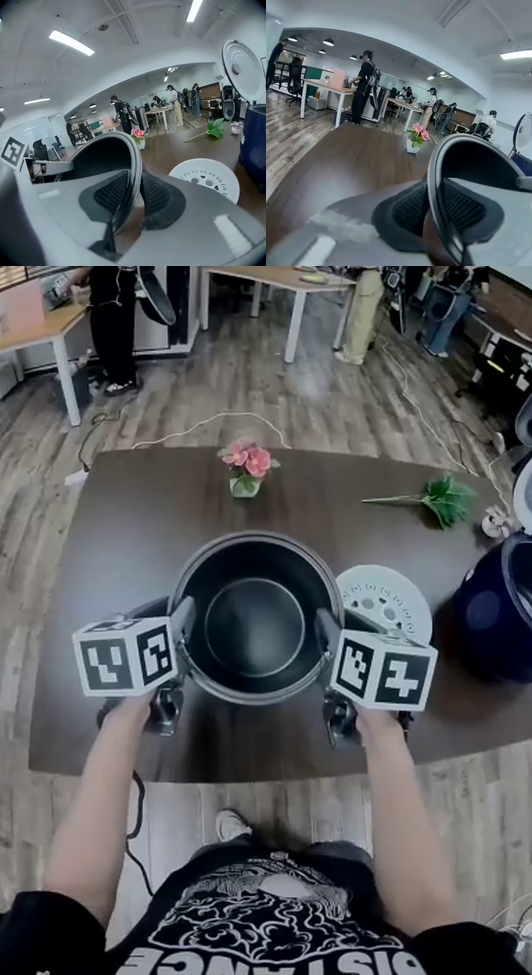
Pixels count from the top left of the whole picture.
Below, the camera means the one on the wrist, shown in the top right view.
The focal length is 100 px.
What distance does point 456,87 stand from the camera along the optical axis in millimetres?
4417

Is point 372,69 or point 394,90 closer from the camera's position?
point 372,69

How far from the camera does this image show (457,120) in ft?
13.371

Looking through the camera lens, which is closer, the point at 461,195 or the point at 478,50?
the point at 461,195

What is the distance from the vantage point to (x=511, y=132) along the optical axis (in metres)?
1.655

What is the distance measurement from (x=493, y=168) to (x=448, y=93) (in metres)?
5.801

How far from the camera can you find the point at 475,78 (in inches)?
90.17

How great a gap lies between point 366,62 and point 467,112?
13.336 feet

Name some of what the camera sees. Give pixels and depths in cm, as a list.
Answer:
- inner pot [482, 163]: 13.5 cm

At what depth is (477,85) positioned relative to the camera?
7.761 ft

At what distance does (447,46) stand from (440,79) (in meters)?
2.904

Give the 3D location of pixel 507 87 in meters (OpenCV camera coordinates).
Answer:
(3.353, -1.523, 1.763)

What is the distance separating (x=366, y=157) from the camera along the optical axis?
15.60 inches

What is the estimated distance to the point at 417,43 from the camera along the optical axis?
204.7 cm

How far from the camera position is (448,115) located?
3.613 m

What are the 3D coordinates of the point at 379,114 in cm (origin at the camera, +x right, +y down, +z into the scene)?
(-57.7, -53.9, 299.9)

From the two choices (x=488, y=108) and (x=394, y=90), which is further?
(x=394, y=90)

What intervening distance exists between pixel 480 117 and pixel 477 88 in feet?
3.676
